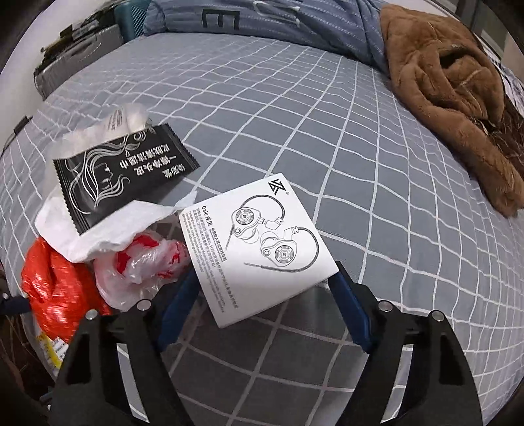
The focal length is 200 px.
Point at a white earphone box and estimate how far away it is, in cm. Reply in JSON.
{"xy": [258, 246], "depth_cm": 10.3}
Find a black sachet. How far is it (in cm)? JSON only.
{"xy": [121, 183], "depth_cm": 11.5}
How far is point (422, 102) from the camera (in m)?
0.288
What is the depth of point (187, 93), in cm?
23.7
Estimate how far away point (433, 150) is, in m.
0.255
